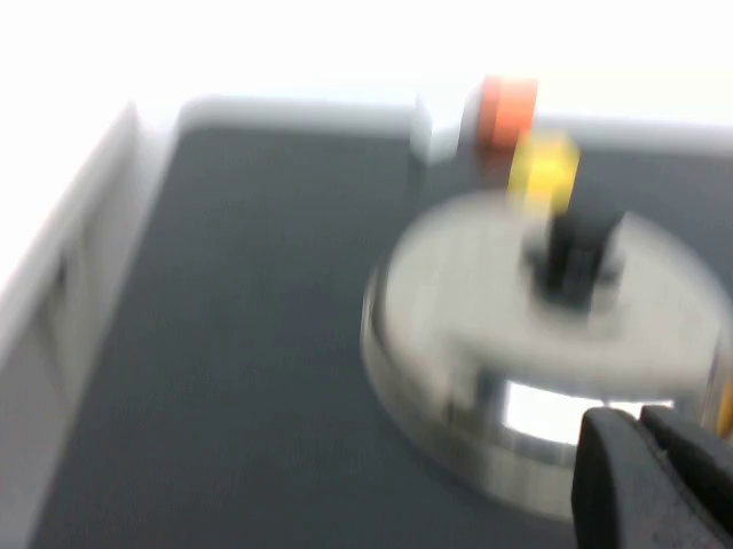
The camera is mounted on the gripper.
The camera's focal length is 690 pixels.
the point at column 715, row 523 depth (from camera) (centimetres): 8
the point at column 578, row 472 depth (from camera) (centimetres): 11
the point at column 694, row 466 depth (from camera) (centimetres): 9
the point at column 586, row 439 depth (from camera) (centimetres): 11
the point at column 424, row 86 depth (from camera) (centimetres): 63
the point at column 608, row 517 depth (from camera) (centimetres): 9
